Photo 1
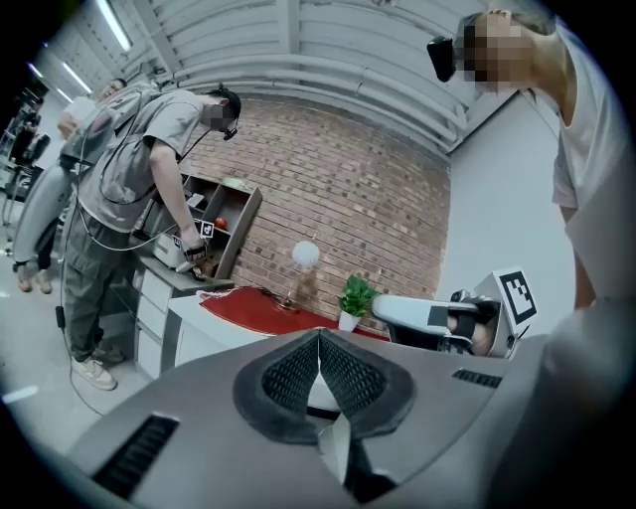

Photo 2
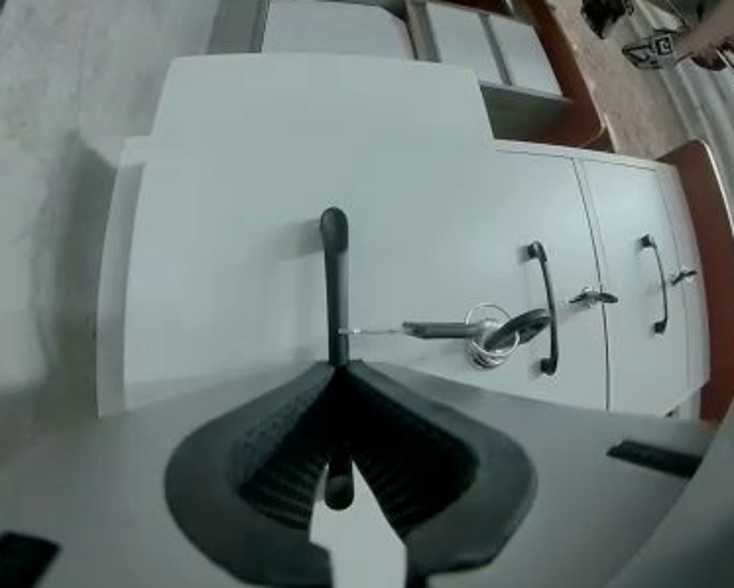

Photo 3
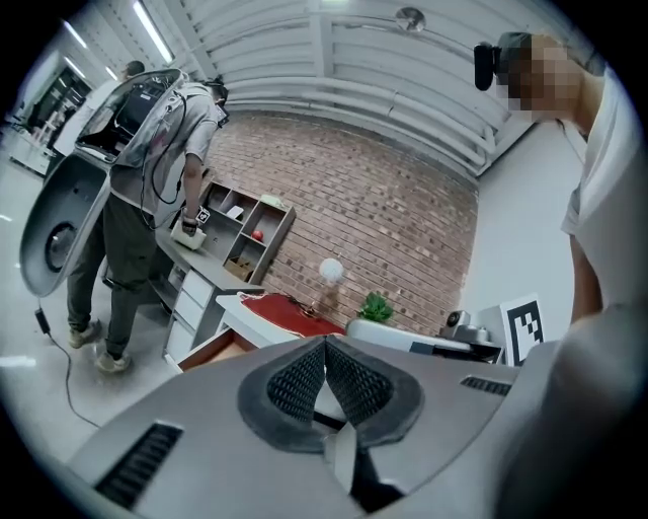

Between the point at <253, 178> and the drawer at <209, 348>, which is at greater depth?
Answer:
Farther: the point at <253, 178>
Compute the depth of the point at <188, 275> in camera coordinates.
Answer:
It's roughly 676mm from the lens.
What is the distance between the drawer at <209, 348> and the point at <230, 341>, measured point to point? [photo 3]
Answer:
Roughly 123mm in a straight line.
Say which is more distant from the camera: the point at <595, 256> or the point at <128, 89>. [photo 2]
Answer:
The point at <595, 256> is further.
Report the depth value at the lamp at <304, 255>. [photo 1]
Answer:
About 689mm.
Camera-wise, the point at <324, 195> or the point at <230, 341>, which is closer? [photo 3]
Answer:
The point at <230, 341>, it seems.
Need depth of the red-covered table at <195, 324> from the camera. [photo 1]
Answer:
Estimated at 285mm.
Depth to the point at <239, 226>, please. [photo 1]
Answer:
Roughly 835mm.
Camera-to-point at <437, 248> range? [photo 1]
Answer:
About 1017mm.
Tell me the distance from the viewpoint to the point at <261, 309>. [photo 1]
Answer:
Its depth is about 565mm.
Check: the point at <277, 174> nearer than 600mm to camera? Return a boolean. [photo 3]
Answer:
False
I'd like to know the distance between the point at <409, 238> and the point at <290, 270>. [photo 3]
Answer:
About 916mm apart.
